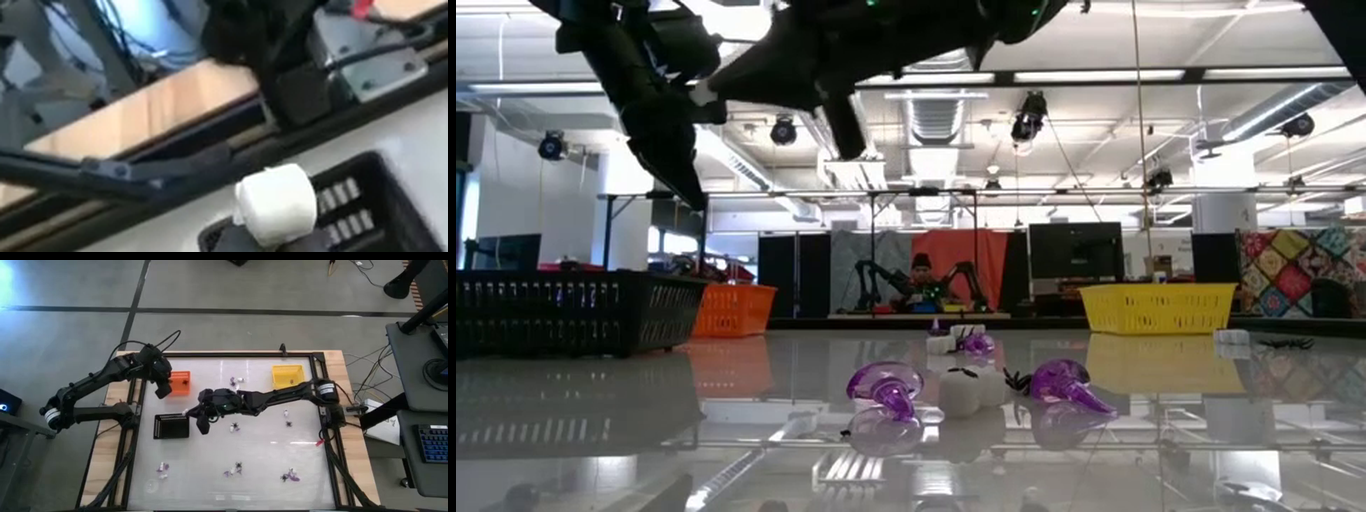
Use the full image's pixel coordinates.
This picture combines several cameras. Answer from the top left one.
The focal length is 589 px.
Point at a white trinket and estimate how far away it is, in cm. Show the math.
Pixel: (275, 202)
Edges: (236, 222), (313, 190)
Size in pixels = √((313 − 236)² + (222 − 190)²) = 83 px
Real size ≈ 1.5 cm
Depth = focal length × real size / size in pixels = 589 × 1.5 / 83 = 10.6 cm
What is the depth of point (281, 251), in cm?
9.6
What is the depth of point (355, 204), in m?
0.34
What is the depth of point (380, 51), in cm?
43.5
